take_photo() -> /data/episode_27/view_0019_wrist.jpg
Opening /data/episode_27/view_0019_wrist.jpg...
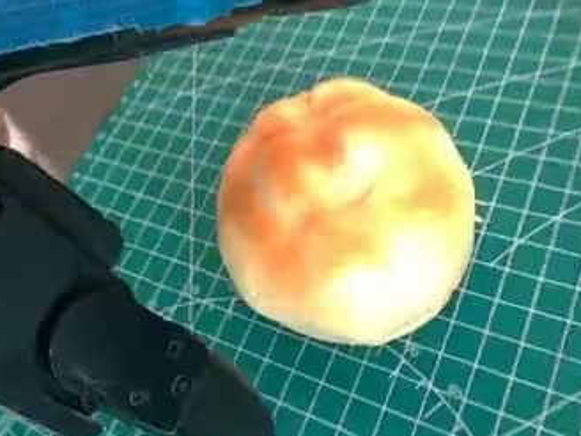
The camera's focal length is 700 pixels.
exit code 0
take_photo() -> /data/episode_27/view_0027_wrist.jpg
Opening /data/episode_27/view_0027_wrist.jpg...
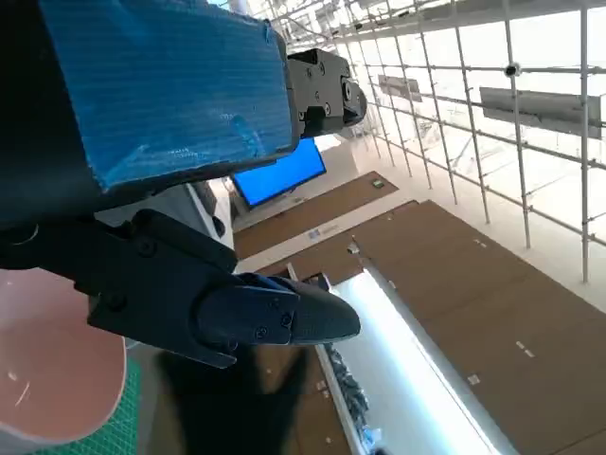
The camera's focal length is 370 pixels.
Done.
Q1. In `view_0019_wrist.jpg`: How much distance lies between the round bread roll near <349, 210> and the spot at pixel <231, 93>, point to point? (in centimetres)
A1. 11.4

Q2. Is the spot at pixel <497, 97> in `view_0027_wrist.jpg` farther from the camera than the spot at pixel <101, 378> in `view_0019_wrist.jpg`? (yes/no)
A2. yes

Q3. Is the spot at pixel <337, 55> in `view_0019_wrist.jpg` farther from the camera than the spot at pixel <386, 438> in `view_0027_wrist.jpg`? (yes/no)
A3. no

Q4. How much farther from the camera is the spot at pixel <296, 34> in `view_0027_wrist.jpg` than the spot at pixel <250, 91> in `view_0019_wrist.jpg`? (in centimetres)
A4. 488.0

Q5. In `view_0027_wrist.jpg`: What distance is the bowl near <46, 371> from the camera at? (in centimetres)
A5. 35.3

